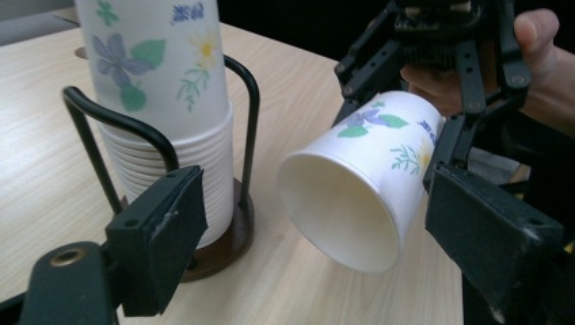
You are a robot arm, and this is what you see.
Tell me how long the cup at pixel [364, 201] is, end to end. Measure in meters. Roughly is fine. approx. 0.09 m
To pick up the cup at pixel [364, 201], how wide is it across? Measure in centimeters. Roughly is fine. approx. 6 cm
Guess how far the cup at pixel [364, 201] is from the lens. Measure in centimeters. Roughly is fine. approx. 13 cm
